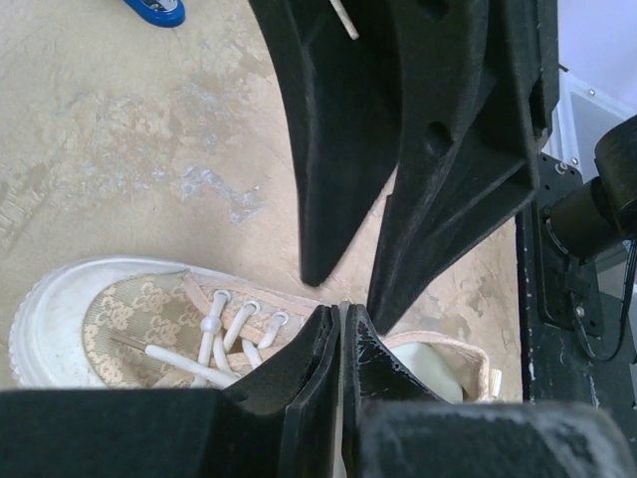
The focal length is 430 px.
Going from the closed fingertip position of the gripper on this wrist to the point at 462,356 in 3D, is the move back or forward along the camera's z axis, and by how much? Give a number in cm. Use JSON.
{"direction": "forward", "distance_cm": 8.2}

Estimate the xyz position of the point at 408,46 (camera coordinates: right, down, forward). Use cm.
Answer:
(2.0, -4.3, 9.5)

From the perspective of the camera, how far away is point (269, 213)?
1.041 ft

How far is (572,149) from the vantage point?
1.576 feet

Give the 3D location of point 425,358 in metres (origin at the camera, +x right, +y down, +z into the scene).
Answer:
(0.060, 0.067, 0.234)

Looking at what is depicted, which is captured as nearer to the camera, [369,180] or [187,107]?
[369,180]

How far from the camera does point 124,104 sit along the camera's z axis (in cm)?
31.9

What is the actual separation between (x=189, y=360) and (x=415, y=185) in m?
0.139

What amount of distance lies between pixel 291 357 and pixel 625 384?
1.261 feet

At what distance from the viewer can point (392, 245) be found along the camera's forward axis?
131 millimetres

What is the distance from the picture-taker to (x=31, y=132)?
0.945ft

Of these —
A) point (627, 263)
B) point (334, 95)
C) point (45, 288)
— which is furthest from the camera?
point (627, 263)

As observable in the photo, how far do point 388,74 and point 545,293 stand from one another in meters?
0.301

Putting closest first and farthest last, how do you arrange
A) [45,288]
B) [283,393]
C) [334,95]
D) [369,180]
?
1. [283,393]
2. [334,95]
3. [369,180]
4. [45,288]

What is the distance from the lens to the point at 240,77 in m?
0.367

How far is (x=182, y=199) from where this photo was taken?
301mm

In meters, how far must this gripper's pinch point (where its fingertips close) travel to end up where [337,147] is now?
0.058

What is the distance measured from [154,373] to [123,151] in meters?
0.160

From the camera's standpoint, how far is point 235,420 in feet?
0.129

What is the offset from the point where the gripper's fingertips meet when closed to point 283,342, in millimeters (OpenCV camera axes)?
(-26, 25, 67)

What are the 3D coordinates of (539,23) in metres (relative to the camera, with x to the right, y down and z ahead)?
(0.055, -0.054, 0.101)

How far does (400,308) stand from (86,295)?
146mm

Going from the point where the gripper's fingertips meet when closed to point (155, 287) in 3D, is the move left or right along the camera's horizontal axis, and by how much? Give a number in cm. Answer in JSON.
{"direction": "left", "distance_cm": 8.9}

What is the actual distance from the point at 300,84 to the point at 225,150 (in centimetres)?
20.5

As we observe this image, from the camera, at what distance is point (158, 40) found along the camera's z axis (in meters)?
0.356

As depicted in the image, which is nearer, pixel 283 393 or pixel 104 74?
pixel 283 393

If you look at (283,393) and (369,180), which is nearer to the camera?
(283,393)
